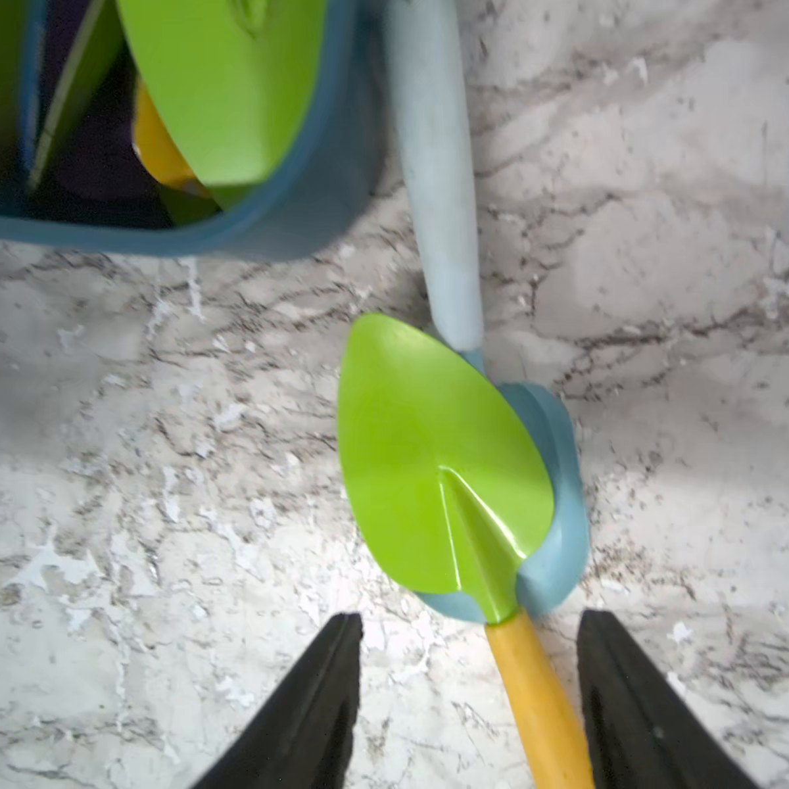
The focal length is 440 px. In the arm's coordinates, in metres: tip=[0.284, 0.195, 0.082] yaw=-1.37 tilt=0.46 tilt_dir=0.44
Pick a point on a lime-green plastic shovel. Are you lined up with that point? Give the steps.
Lime-green plastic shovel: pixel (449, 486)
Spot straight below the gripper: (482, 536)
Error right in the image ≈ -0.013 m
Error up in the image ≈ 0.017 m
Image right, in the arm's axes = (cos(yaw), sin(yaw)) = (cos(-1.37), sin(-1.37)) = (0.199, -0.980)
Image up, in the arm's axes = (-sin(yaw), cos(yaw)) = (0.980, 0.199)
Move = error right · image right + error up · image up = -0.013 · (0.199, -0.980) + 0.017 · (0.980, 0.199) = (0.014, 0.016) m
Target = tip + move = (0.284, 0.195) + (0.014, 0.016) = (0.298, 0.211) m
Length of the move = √(0.014² + 0.016²) = 0.021 m
Lined up (within 0.02 m)? 0.021 ≥ 0.02, so no
